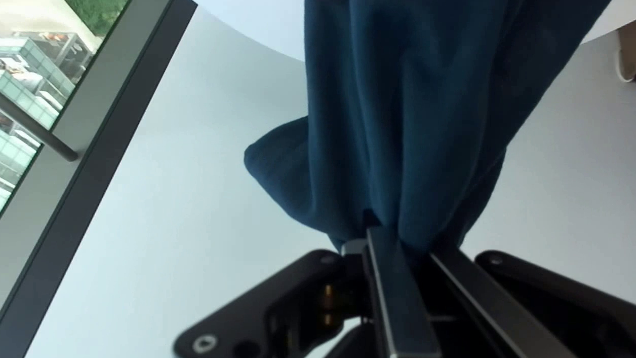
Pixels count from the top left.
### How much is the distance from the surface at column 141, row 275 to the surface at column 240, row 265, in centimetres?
29.0 cm

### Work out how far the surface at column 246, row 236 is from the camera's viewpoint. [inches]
40.3 in

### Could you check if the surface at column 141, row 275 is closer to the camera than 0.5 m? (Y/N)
N

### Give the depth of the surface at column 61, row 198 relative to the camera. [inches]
48.7 in

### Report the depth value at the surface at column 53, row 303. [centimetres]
106.2 cm

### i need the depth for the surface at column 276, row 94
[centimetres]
122.5 cm

